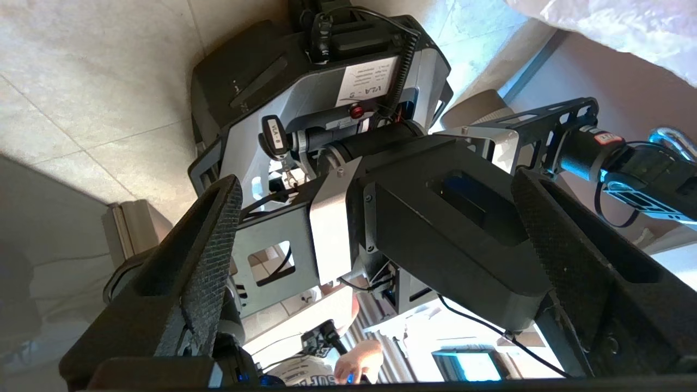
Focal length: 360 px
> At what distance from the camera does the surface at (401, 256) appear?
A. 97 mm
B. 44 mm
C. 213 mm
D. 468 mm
D
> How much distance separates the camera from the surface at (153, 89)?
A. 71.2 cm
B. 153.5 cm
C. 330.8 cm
A
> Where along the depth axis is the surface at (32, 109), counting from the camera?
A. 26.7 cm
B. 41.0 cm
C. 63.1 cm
C
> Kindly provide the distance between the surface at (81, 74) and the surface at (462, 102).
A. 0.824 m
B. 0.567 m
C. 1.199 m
C
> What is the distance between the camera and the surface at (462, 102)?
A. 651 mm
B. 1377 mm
B
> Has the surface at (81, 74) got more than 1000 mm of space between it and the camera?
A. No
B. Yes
A
